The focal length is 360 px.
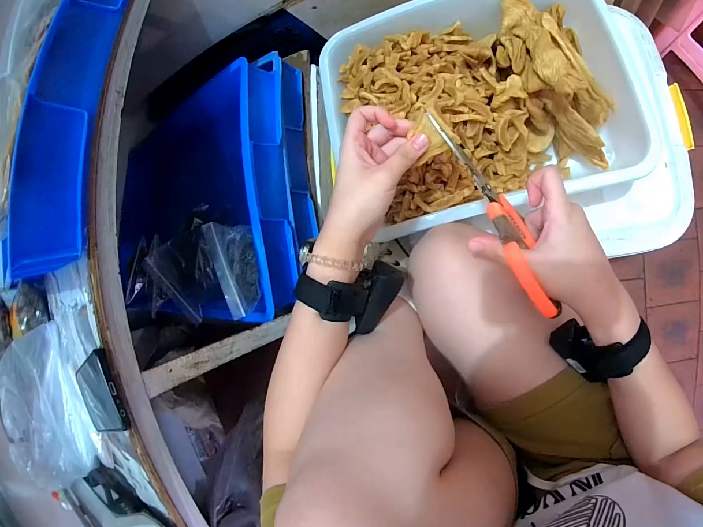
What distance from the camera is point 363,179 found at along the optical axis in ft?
0.951

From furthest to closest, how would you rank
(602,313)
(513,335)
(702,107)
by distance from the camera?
1. (702,107)
2. (513,335)
3. (602,313)

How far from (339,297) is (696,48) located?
32.46 inches

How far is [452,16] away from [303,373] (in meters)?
0.489

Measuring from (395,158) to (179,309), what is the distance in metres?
0.494

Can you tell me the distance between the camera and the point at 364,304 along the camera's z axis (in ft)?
1.096

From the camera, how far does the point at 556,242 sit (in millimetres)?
240

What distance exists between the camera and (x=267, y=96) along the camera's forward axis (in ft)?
1.819

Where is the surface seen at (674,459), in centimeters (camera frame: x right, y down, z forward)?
(28.2, 19.1, 18.7)

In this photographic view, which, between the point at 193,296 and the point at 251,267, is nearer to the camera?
the point at 251,267

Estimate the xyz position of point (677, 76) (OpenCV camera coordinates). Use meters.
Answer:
(0.727, -0.475, 0.482)

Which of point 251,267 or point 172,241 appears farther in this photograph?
point 172,241

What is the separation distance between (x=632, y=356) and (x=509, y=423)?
164 millimetres

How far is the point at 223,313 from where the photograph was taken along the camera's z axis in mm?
593

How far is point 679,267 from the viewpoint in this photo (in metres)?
0.547

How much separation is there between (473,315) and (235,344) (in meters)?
0.301

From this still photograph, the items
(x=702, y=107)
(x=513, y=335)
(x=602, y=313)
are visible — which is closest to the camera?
(x=602, y=313)

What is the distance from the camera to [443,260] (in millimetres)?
352

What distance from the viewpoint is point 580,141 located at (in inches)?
13.77

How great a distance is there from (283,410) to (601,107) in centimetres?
48.8

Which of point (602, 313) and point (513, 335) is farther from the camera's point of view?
point (513, 335)

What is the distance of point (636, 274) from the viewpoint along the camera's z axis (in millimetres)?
605

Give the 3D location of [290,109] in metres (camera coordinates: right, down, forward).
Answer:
(-0.136, -0.297, 0.652)
